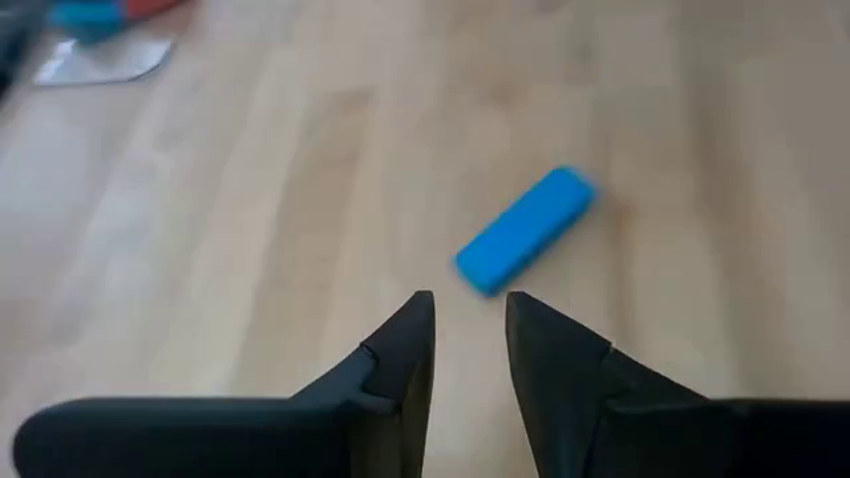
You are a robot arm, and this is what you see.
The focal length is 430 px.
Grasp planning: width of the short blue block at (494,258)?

2.6 cm

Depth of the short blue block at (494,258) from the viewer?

20.8 cm

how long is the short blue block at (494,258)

7.8 cm

